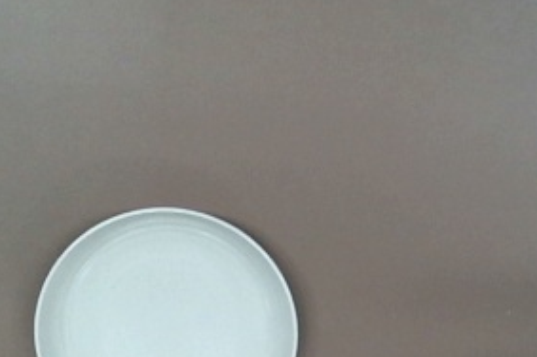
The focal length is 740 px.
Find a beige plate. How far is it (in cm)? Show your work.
Position in the image: (167, 333)
Edges: (35, 333), (298, 333)
Apparent size = 298 - 35 = 263 px
Actual size ≈ 20.0 cm
Distance from the camera = focal length * actual size / apparent size = 740 * 20.0 / 263 = 56.3 cm
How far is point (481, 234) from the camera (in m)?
0.576
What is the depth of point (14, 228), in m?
0.562
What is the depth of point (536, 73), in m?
0.553
